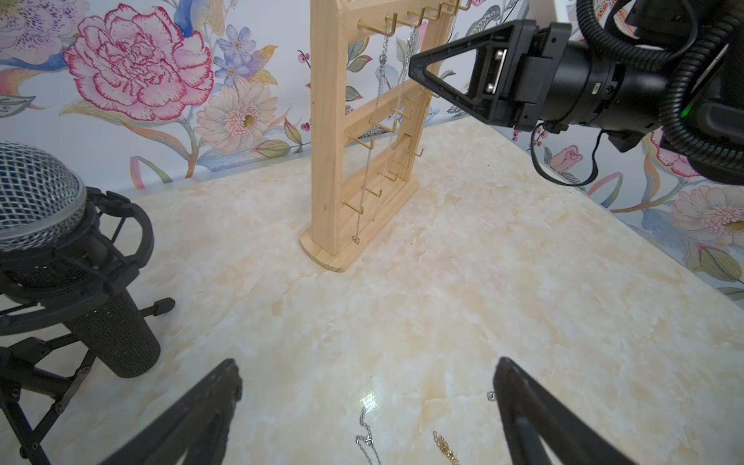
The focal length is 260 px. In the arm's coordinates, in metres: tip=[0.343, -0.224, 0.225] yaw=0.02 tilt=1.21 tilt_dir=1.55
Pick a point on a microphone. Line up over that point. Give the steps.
Microphone: pixel (66, 270)
Where the gripper would land: (340, 439)
Error right in the image ≈ -0.171 m
Error up in the image ≈ 0.056 m
Image right, in the arm's axes = (cos(yaw), sin(yaw)) = (cos(0.02), sin(0.02)) = (1.000, 0.020)
Image up, in the arm's axes = (-sin(yaw), cos(yaw)) = (-0.020, 1.000)
Move = error right · image right + error up · image up = -0.171 · (1.000, 0.020) + 0.056 · (-0.020, 1.000) = (-0.172, 0.053) m
Target = tip + move = (0.343, -0.224) + (-0.172, 0.053) = (0.171, -0.171) m
Length of the move = √((-0.172)² + 0.053²) = 0.180 m
Already lined up (within 0.02 m)? 0.180 ≥ 0.02, so no
